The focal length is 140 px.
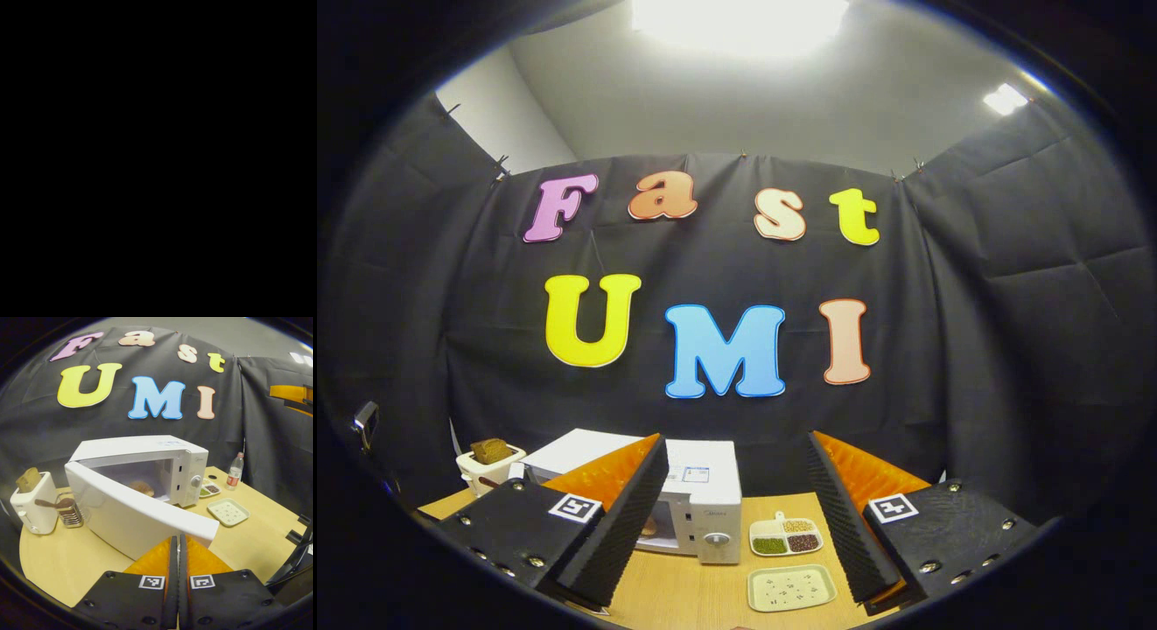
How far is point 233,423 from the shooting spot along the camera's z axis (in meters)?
0.933

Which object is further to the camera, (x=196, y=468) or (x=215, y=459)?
(x=215, y=459)

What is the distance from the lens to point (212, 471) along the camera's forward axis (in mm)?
873

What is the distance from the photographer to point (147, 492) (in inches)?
21.14

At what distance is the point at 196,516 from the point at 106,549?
337mm

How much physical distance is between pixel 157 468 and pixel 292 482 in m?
0.991

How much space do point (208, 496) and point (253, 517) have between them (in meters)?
0.240

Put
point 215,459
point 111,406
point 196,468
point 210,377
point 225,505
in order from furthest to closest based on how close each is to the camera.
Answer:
point 215,459 → point 210,377 → point 111,406 → point 225,505 → point 196,468

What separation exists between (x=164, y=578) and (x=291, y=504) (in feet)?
3.906

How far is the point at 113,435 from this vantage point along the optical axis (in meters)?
0.709

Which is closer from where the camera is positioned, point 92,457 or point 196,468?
point 92,457

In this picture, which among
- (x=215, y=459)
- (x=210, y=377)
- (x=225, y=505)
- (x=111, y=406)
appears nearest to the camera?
(x=225, y=505)

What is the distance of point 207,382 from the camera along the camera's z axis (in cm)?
76.2

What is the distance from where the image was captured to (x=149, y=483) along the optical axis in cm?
60.4

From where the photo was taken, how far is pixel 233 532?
391 mm

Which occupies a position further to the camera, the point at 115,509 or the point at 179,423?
the point at 179,423

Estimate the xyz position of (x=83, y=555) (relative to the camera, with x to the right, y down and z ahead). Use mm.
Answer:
(-225, 262, 298)

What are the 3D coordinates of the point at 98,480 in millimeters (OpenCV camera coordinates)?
(-92, 11, 207)

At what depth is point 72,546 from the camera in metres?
0.315

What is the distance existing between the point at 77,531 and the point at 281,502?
1.312 m

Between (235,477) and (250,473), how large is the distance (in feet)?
1.429

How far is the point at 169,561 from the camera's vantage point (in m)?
0.085

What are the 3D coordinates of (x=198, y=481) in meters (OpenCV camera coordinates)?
(0.154, 0.033, 0.490)
